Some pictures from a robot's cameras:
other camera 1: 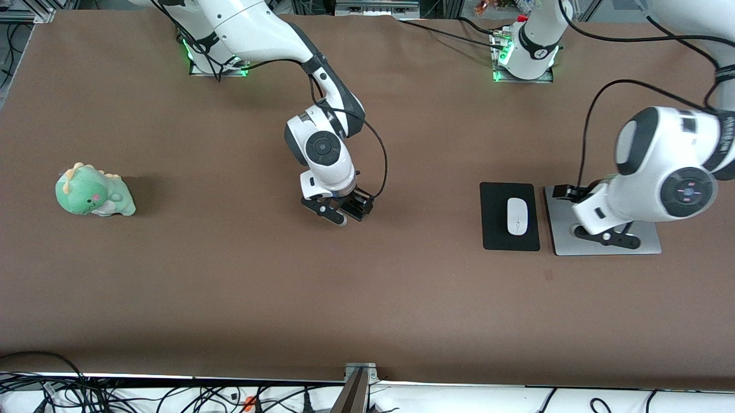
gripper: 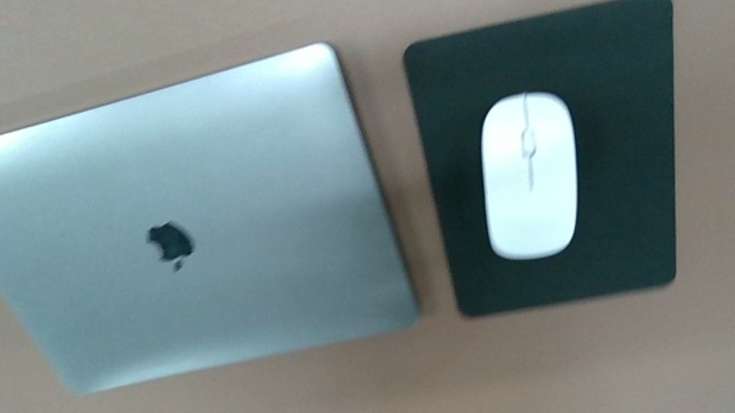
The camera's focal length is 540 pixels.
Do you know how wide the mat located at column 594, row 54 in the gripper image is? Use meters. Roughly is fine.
0.16
